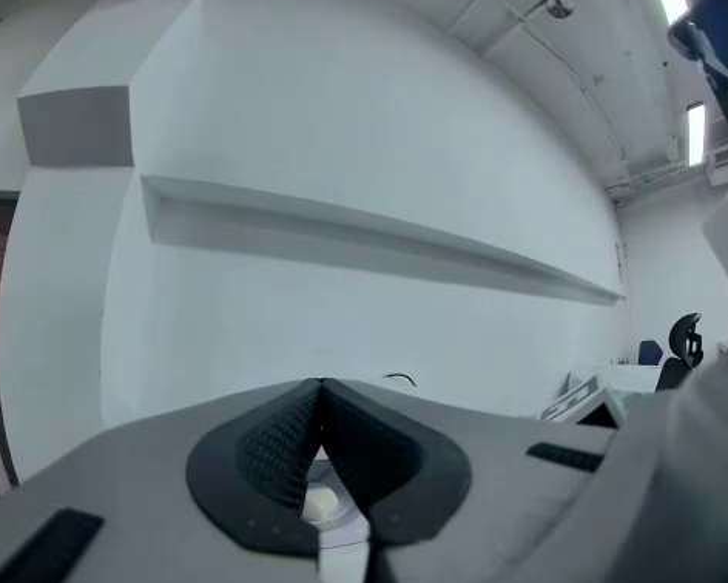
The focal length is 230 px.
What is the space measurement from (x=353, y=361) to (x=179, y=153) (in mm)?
817

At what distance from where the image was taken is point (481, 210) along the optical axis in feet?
2.774

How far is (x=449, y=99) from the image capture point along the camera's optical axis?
84.6 cm

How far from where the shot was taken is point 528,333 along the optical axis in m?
1.261

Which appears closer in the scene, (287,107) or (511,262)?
(287,107)

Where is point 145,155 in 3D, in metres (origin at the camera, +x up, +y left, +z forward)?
(0.338, 0.534, 0.363)

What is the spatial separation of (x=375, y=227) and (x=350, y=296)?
25.4 cm

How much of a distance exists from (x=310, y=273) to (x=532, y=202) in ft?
3.828

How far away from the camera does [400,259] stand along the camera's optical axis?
2.916 feet

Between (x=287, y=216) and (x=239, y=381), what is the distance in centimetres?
55.0

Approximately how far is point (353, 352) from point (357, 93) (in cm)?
89.3

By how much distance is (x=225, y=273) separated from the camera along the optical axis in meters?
0.619

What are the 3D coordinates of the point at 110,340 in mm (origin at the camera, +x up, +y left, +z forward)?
(-134, 578, 348)

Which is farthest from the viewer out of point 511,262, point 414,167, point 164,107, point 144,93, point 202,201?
point 511,262

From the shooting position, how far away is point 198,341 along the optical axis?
0.575 metres

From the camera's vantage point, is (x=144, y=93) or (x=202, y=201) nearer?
(x=144, y=93)

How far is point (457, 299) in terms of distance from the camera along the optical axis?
1.008 meters

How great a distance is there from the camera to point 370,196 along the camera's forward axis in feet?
2.084

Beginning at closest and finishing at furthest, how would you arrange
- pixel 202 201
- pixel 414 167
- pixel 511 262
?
pixel 202 201
pixel 414 167
pixel 511 262

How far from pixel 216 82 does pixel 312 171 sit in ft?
1.394

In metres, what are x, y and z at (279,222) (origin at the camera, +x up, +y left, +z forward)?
(0.223, 0.270, 0.698)

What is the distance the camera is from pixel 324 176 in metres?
0.577

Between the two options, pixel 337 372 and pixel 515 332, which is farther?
pixel 515 332
